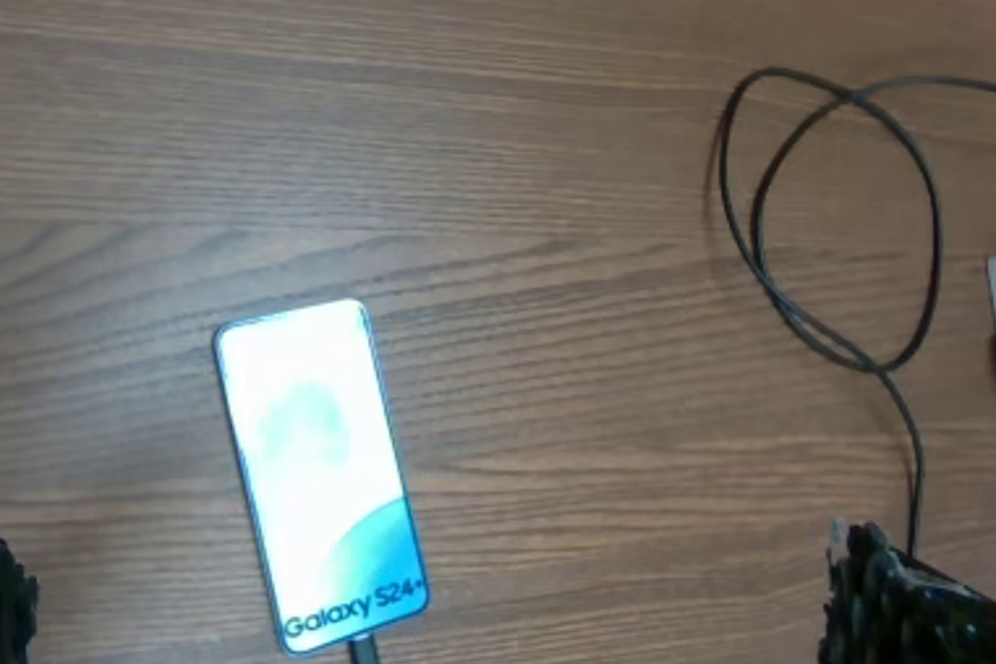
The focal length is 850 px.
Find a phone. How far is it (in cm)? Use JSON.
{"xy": [296, 356], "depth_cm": 41.2}
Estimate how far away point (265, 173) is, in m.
0.430
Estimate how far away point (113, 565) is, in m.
0.377
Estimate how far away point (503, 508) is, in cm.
45.1
